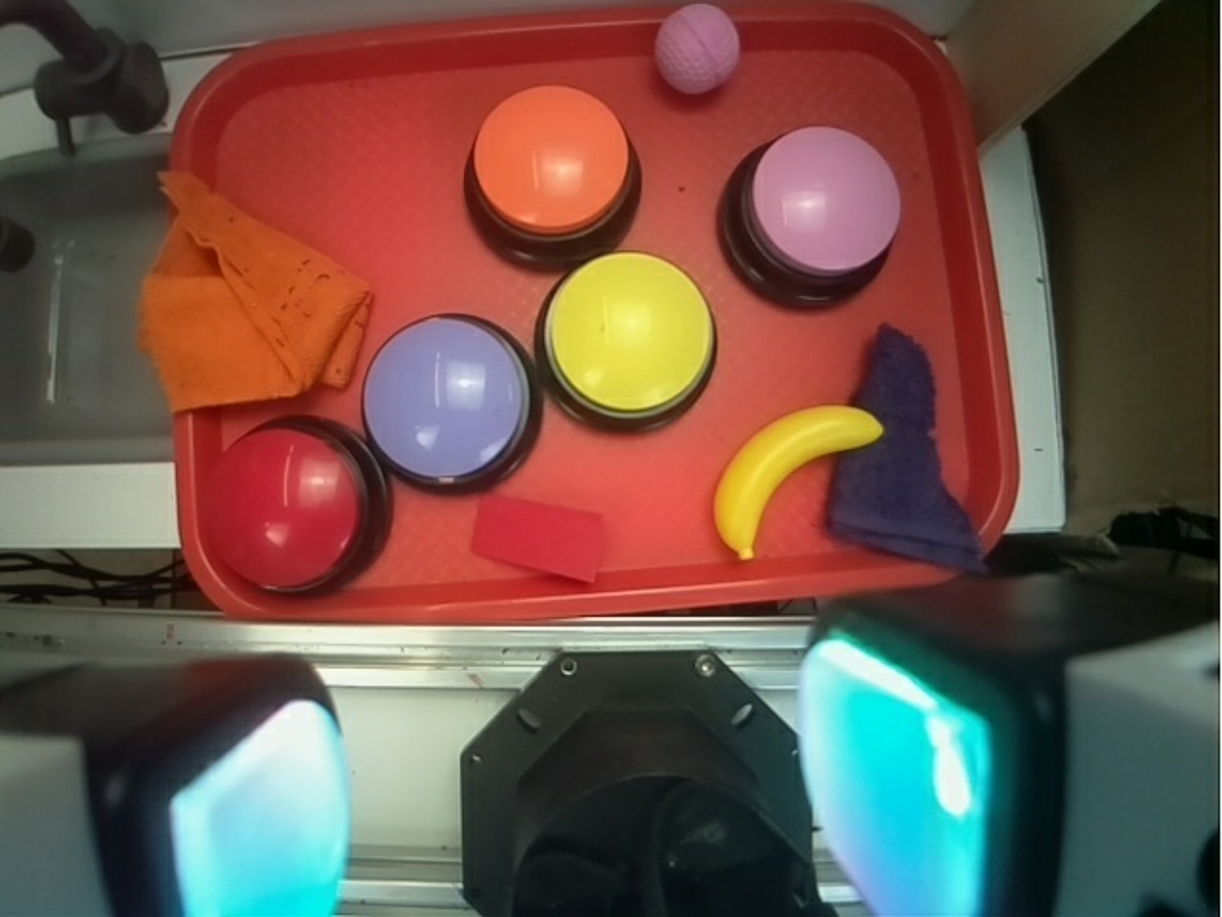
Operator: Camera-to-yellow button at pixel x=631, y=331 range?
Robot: 28.0 cm
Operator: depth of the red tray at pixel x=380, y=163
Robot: 32.4 cm
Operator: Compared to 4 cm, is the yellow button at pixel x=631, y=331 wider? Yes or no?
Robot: yes
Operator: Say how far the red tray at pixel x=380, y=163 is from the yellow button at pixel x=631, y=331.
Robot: 16.7 cm
